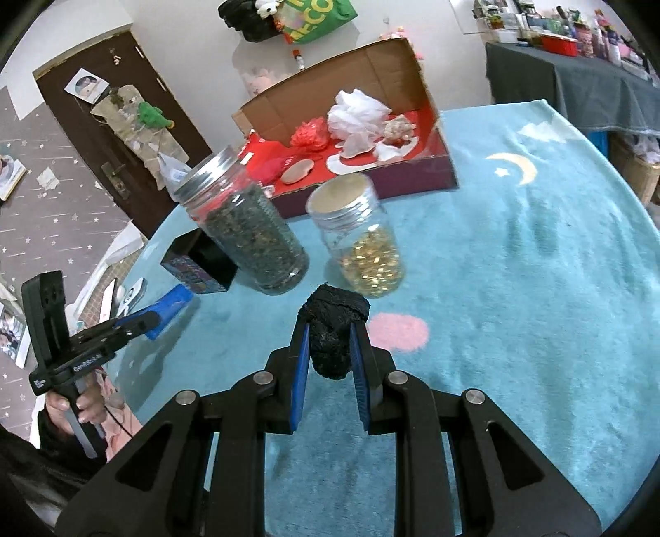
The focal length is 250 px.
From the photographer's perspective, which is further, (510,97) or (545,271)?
(510,97)

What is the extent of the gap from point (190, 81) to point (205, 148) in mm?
529

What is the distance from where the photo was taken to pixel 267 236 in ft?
0.632

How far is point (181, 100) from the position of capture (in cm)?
128.7

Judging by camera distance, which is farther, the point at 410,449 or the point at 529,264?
the point at 529,264

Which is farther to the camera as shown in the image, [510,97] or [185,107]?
[185,107]

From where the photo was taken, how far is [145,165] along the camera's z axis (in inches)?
44.70

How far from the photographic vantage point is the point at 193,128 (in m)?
1.444

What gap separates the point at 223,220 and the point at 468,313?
6.89 inches

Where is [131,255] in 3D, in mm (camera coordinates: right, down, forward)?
(-1030, -45, 1044)

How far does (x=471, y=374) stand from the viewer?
0.113 meters

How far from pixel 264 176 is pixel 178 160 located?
1.254 metres

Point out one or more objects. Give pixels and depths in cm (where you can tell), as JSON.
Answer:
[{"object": "red floor", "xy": [316, 169], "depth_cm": 35.2}, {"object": "red puff", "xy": [309, 132], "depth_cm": 37.2}, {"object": "white mesh puff", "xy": [357, 112]}]

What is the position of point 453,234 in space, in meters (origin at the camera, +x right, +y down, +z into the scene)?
(0.098, -0.023, 0.180)

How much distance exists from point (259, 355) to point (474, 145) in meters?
0.317

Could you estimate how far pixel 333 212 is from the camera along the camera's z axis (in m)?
0.131

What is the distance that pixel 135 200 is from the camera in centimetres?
110.4

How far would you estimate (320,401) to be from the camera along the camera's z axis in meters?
0.143
